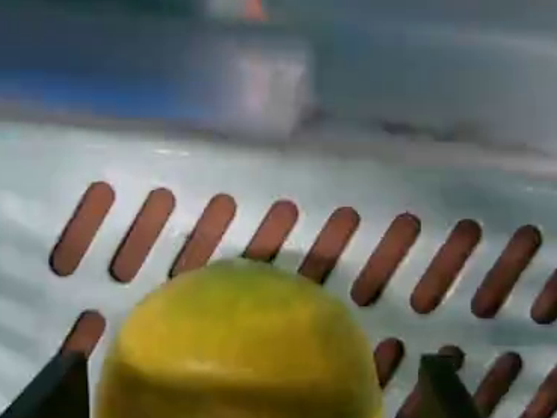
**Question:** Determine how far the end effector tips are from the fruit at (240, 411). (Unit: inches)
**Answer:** 0.7 inches

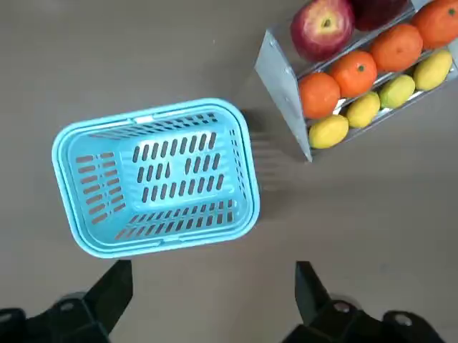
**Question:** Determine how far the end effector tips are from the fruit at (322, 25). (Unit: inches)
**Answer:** 12.7 inches

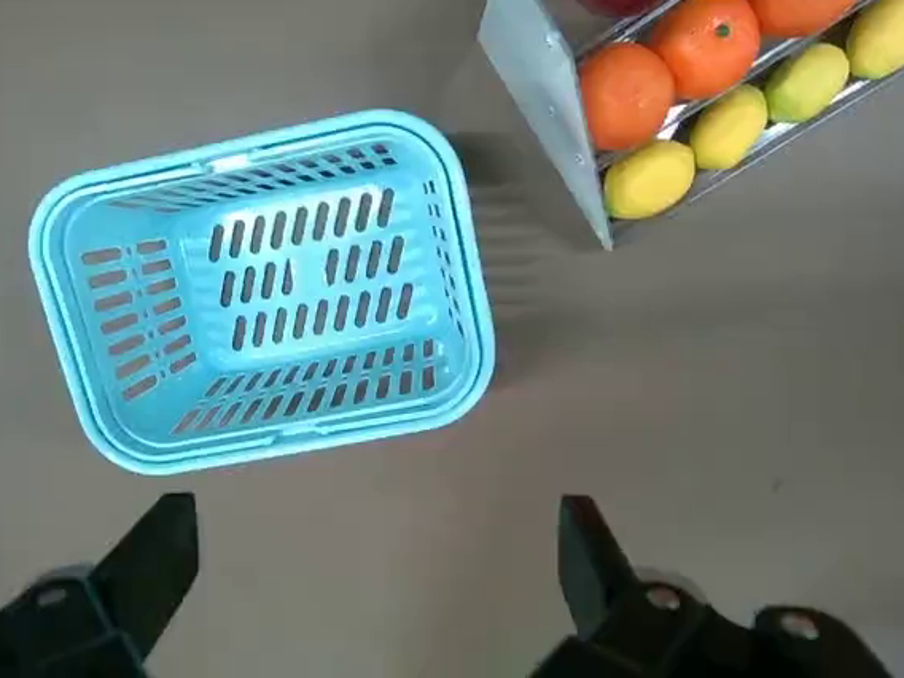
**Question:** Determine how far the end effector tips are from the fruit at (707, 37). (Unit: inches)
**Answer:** 16.5 inches

